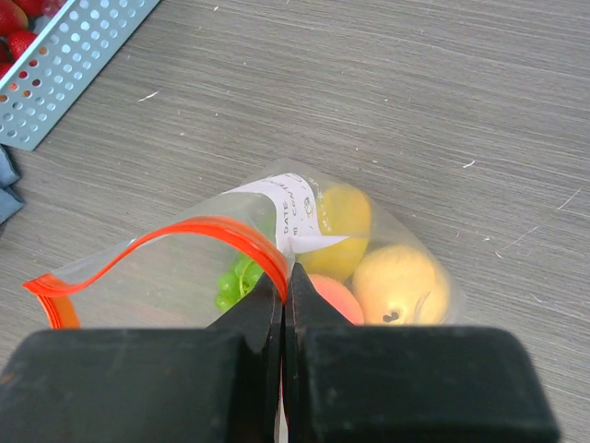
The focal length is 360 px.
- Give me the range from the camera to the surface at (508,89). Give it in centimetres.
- 34.6 cm
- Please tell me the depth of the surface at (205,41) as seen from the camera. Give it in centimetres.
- 39.6 cm
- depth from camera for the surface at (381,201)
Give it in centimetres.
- 35.1 cm
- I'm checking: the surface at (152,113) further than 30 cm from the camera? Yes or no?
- yes
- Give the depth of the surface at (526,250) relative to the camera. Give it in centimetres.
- 32.8 cm
